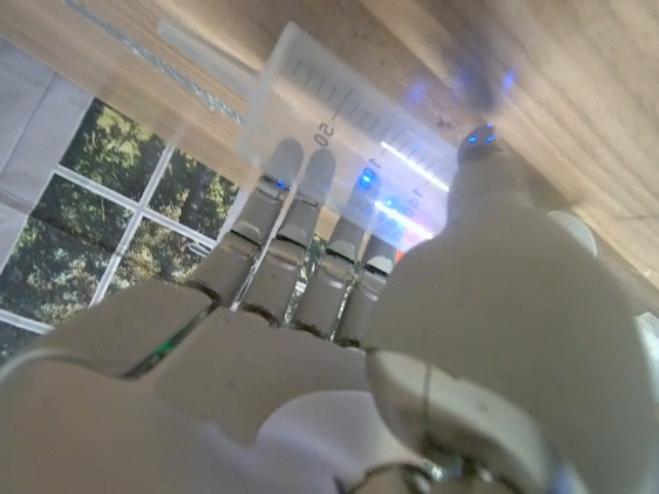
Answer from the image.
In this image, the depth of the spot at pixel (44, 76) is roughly 43 centimetres.
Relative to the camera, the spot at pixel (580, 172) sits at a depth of 15 centimetres.
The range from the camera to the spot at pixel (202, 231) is 50 centimetres.
